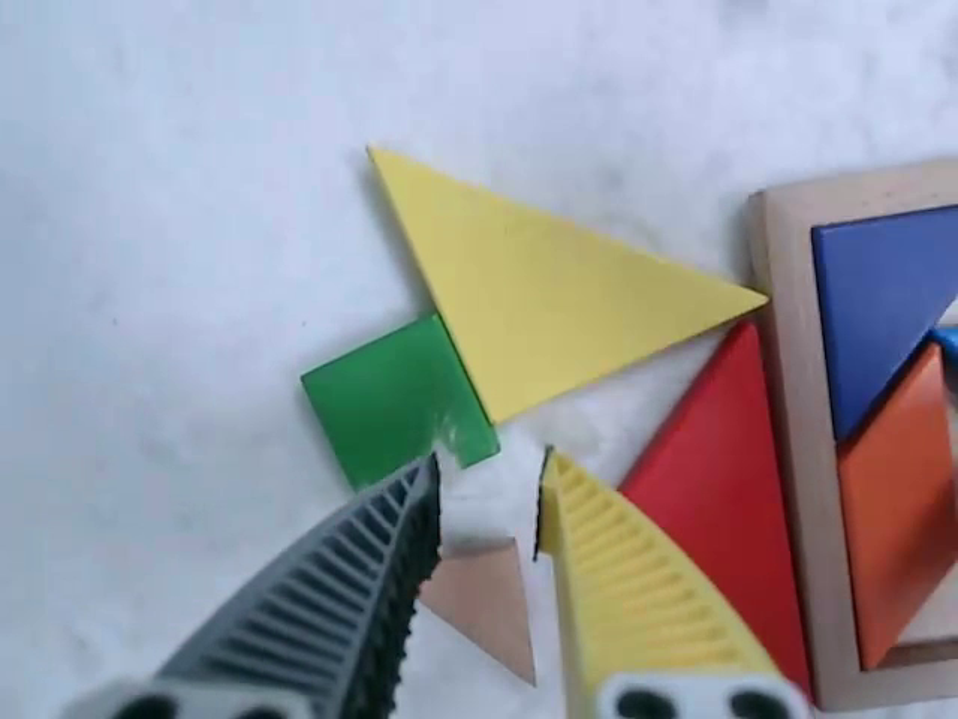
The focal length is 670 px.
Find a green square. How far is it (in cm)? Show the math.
Pixel: (392, 402)
Opposite edges: (331, 445), (468, 379)
Span in the image = √((468 − 331)² + (445 − 379)²) = 152 px
Real span ≈ 3.6 cm
Depth = focal length × real span ÷ span in the image = 670 × 3.6 ÷ 152 = 15.9 cm
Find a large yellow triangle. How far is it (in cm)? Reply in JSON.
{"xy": [554, 292], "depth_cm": 15.6}
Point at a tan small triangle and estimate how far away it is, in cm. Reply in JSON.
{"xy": [487, 601], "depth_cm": 16.6}
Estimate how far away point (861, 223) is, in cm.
15.5
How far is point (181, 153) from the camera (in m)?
0.164
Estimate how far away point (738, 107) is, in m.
0.159
